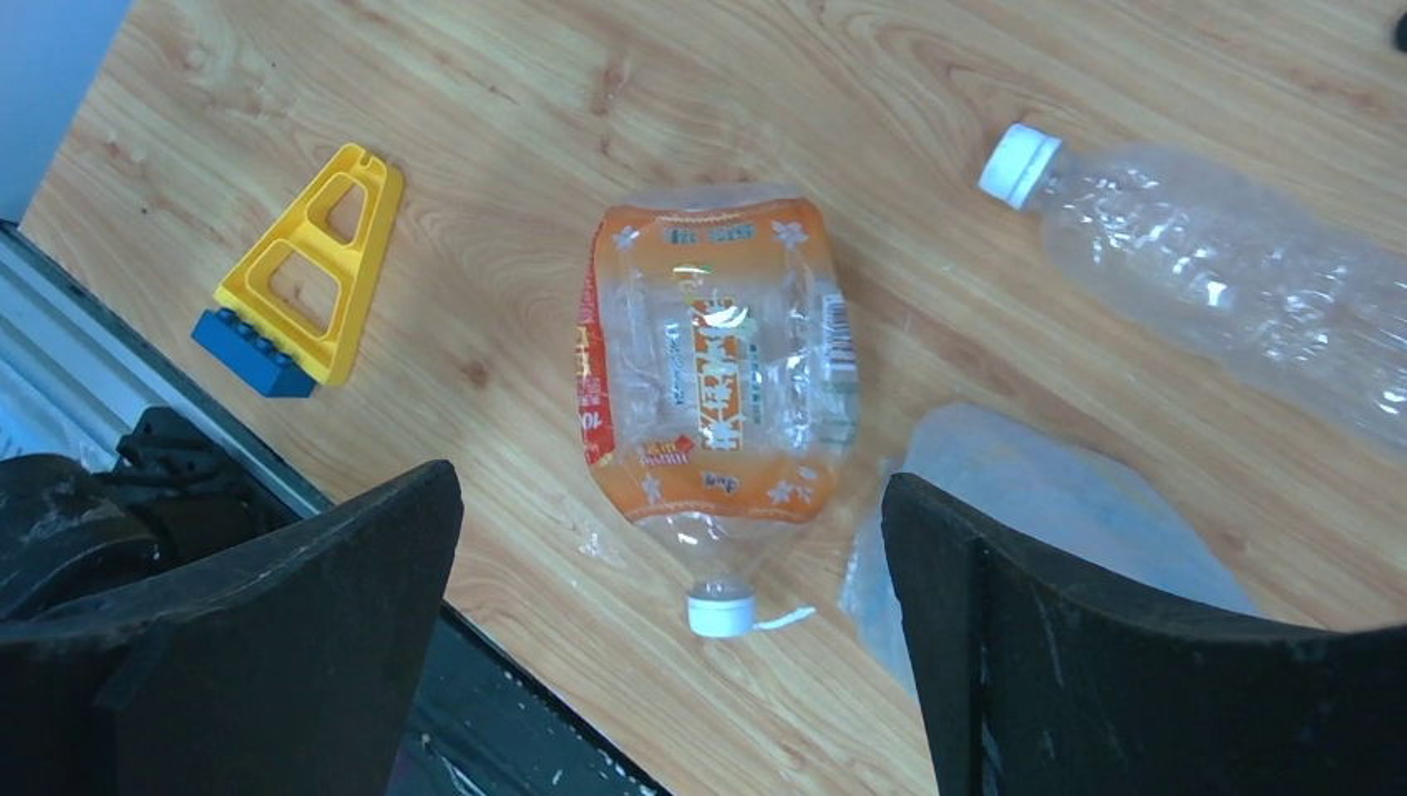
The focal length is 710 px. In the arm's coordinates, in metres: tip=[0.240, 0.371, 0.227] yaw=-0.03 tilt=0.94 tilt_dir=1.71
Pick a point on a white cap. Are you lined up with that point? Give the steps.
White cap: pixel (1022, 153)
Where the gripper would land, going straight down: (775, 450)
Offset right in the image ≈ 0.103 m
Offset up in the image ≈ 0.121 m
Image right, in the arm's axes = (cos(yaw), sin(yaw)) = (cos(-0.03), sin(-0.03)) = (1.000, -0.030)
Image up, in the arm's axes = (-sin(yaw), cos(yaw)) = (0.030, 1.000)
Move = offset right × image right + offset up × image up = 0.103 × (1.000, -0.030) + 0.121 × (0.030, 1.000) = (0.107, 0.118) m
Target = tip + move = (0.240, 0.371) + (0.107, 0.118) = (0.347, 0.489) m
Length of the move = √(0.107² + 0.118²) = 0.159 m
Lined up (within 0.02 m)? 0.159 ≥ 0.02, so no
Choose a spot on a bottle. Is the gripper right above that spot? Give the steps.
Bottle: pixel (1198, 249)
Where the gripper would land, going straight down: (775, 450)
Offset right in the image ≈ 0.161 m
Offset up in the image ≈ 0.075 m
Image right, in the arm's axes = (cos(yaw), sin(yaw)) = (cos(-0.03), sin(-0.03)) = (1.000, -0.030)
Image up, in the arm's axes = (-sin(yaw), cos(yaw)) = (0.030, 1.000)
Move = offset right × image right + offset up × image up = 0.161 × (1.000, -0.030) + 0.075 × (0.030, 1.000) = (0.163, 0.070) m
Target = tip + move = (0.240, 0.371) + (0.163, 0.070) = (0.403, 0.441) m
Length of the move = √(0.163² + 0.070²) = 0.177 m
Lined up (within 0.02 m)? 0.177 ≥ 0.02, so no
